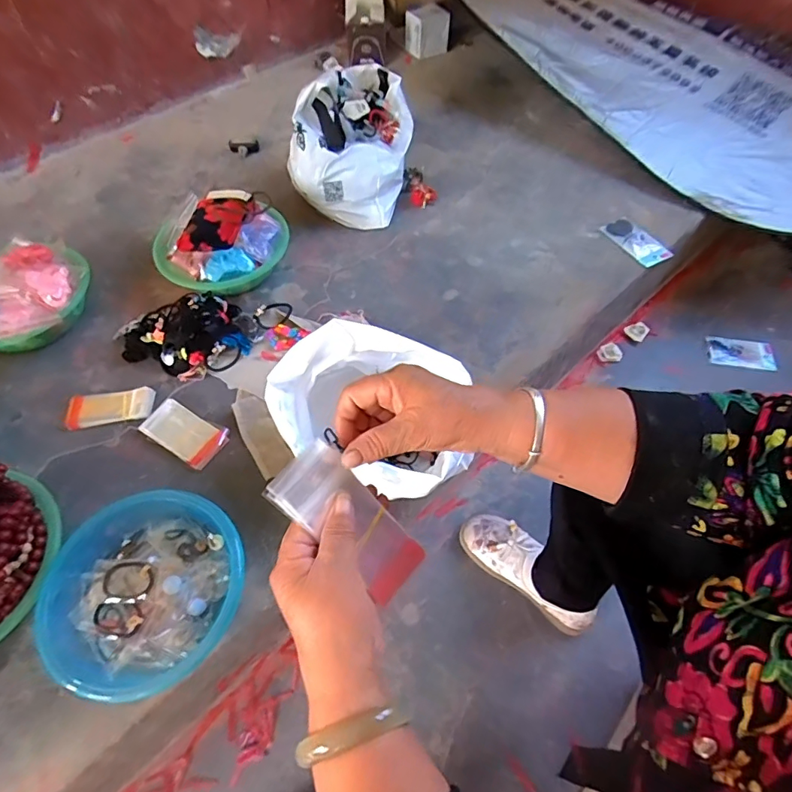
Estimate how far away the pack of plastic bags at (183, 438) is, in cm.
72.9
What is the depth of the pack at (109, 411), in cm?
74.4
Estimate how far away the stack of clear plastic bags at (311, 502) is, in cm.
35.1
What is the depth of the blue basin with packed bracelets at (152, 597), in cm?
58.3
